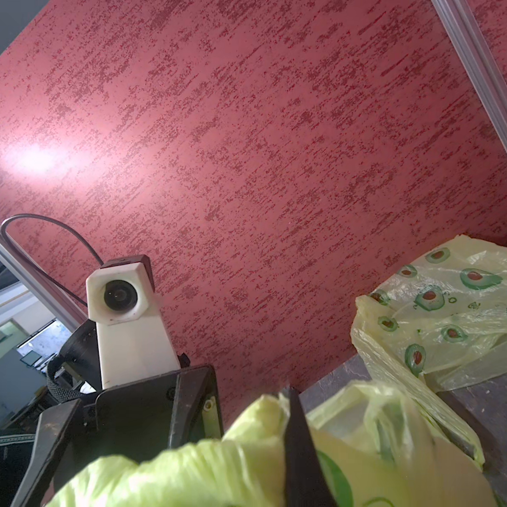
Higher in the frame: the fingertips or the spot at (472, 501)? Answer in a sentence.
The fingertips are higher in the frame.
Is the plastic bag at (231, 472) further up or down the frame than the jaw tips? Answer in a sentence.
The plastic bag at (231, 472) is further down in the frame.
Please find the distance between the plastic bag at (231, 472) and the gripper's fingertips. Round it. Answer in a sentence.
The gap from the gripper tips to the plastic bag at (231, 472) is around 0.04 meters.
